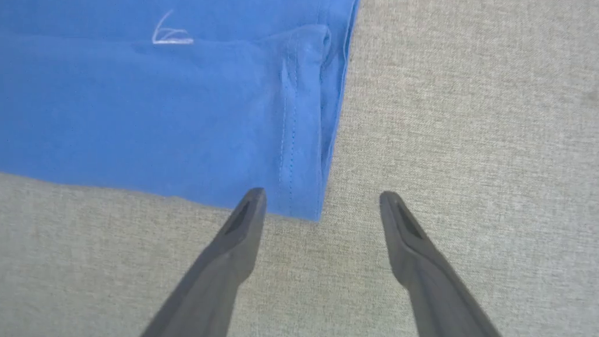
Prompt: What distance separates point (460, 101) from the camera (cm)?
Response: Somewhere near 14.3 cm.

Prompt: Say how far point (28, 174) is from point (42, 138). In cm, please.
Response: That's roughly 2.3 cm.

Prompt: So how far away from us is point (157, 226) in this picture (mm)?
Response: Looks like 159 mm.

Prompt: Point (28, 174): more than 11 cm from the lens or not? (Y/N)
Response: Y

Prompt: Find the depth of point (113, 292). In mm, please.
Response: The depth is 164 mm.

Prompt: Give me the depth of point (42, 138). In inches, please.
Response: Point (42, 138) sits about 6.4 in away.

